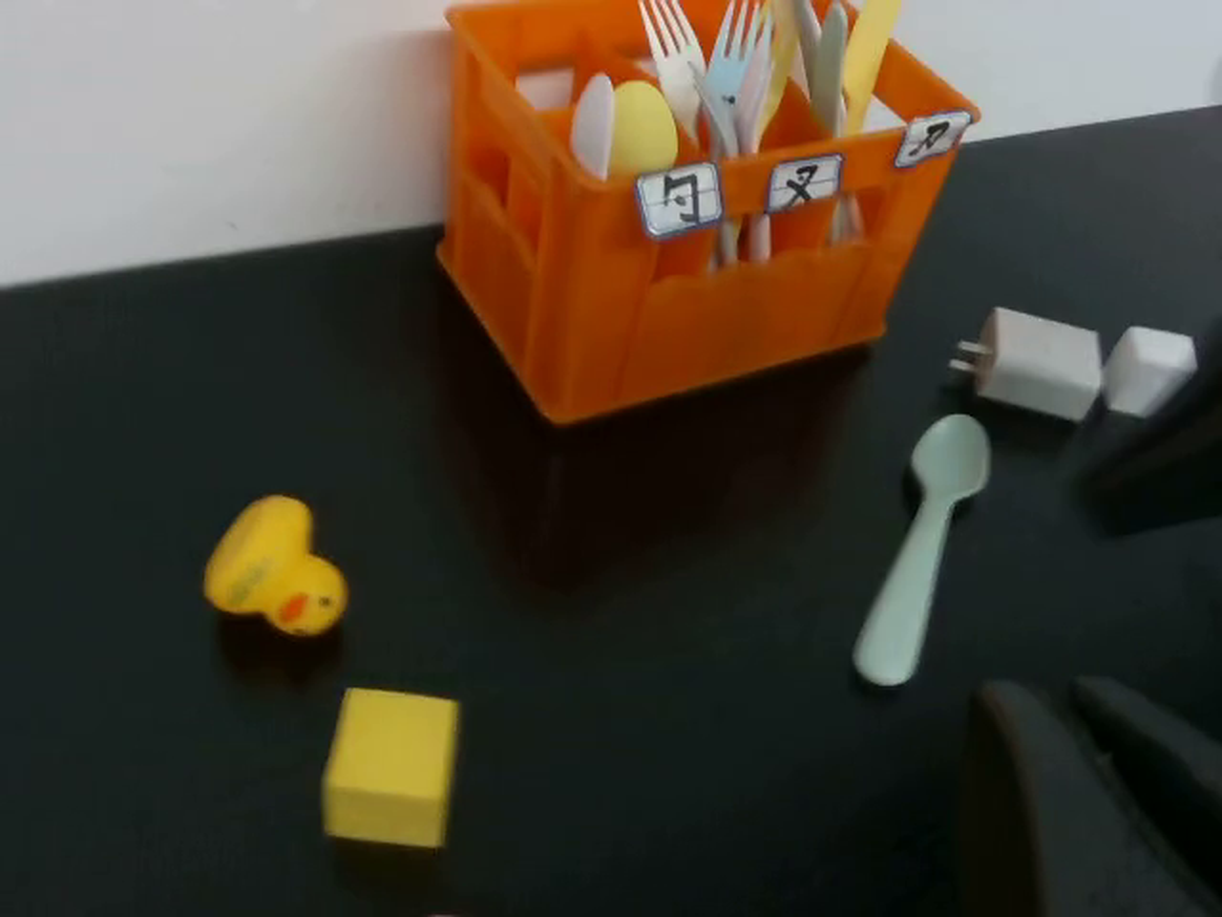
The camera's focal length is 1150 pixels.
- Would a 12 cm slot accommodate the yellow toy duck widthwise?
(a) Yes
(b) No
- a
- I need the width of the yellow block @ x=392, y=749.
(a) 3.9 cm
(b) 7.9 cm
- a
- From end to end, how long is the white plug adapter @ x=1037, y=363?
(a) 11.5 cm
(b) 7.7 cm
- b
